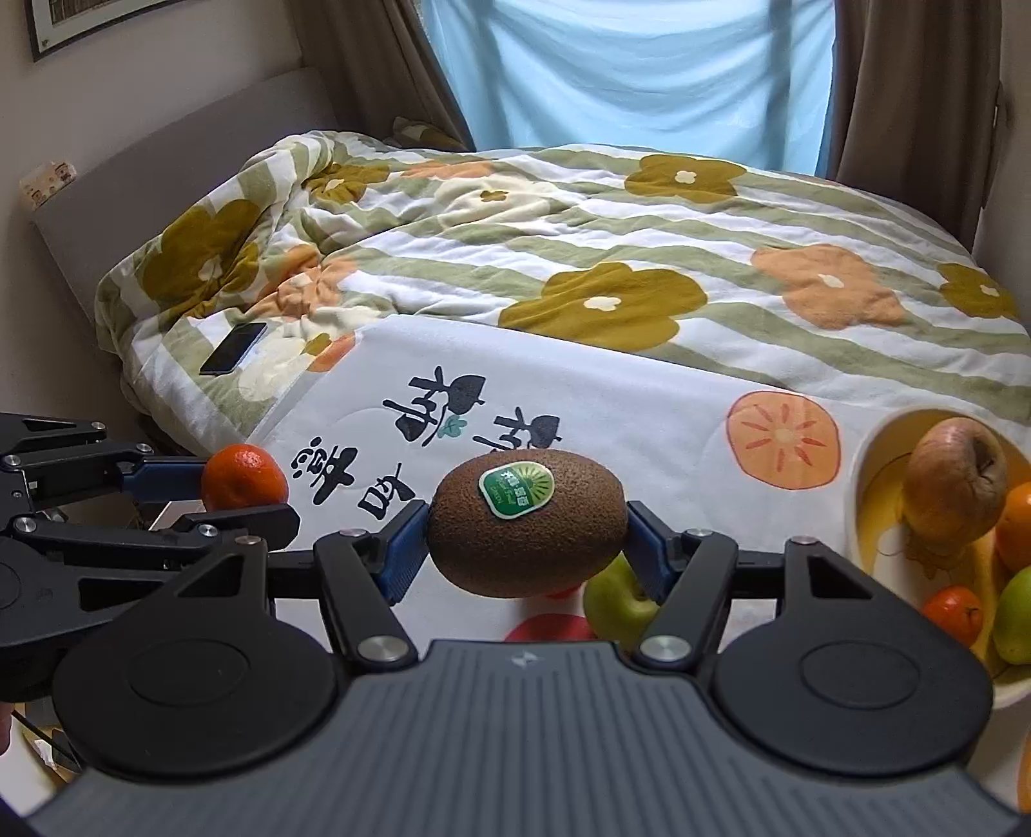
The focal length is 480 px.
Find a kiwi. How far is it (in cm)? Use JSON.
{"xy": [553, 547], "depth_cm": 11.5}
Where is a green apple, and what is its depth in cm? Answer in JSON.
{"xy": [617, 608], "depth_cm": 17.6}
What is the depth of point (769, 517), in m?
0.23
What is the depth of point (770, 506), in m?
0.24
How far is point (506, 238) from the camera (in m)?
0.88
